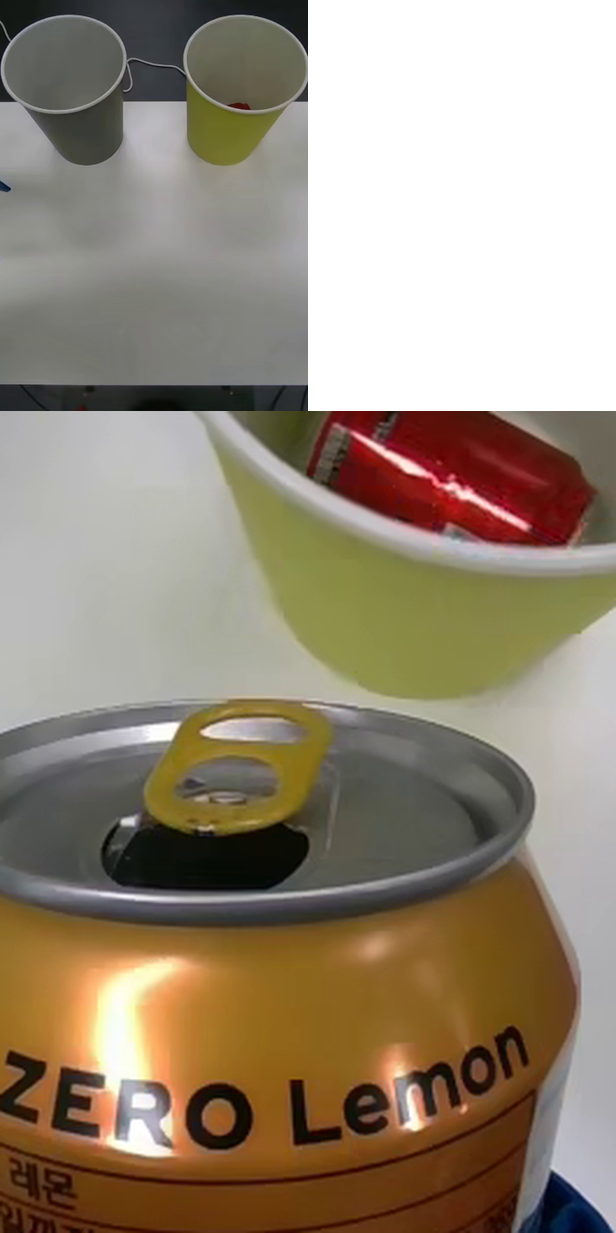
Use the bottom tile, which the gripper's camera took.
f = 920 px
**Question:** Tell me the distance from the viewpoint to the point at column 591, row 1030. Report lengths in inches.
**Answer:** 17

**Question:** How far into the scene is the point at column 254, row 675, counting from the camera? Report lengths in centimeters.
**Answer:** 45

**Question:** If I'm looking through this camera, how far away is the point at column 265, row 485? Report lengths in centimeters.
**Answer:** 23

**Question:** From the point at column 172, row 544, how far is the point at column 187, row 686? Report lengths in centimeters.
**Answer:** 7

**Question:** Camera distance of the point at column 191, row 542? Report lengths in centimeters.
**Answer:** 46

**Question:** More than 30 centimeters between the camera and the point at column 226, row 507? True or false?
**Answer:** True

